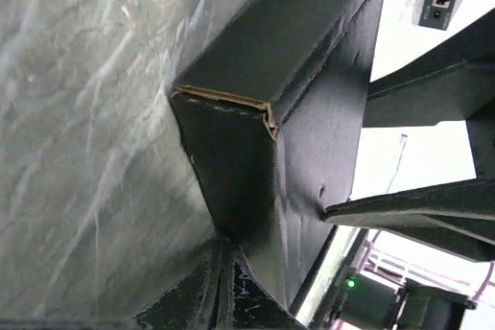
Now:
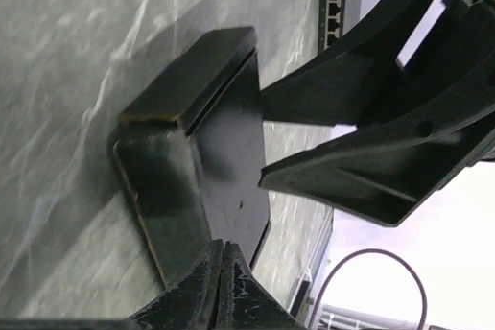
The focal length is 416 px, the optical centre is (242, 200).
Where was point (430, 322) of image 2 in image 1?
[491, 280]
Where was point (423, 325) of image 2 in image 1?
[485, 285]
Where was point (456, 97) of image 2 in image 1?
moved
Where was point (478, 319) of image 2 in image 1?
out of view
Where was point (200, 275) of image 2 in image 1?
on the gripper
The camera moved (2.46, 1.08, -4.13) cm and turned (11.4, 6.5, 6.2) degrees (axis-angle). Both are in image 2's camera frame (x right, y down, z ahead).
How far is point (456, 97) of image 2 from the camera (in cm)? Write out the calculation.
Same point in image 1: it moved, so can't triangulate
Depth ~ 17.8 cm
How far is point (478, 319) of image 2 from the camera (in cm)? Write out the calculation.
Same point in image 1: out of view, so can't triangulate
Depth ~ 75.5 cm
